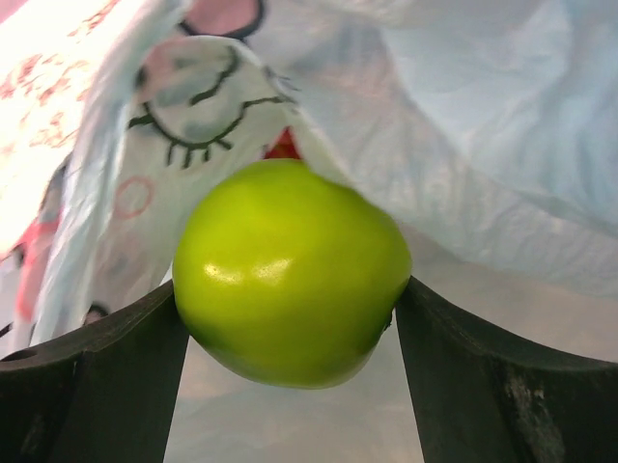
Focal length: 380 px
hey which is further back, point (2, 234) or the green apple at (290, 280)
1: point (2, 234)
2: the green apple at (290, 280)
1

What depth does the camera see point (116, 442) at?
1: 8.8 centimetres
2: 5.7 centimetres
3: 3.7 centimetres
1

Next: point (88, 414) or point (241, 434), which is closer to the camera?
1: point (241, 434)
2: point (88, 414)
2

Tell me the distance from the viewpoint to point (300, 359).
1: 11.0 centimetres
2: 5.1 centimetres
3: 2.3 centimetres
1

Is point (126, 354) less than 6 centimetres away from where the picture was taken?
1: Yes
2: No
2

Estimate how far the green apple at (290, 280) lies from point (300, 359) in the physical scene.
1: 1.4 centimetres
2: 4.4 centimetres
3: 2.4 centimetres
3

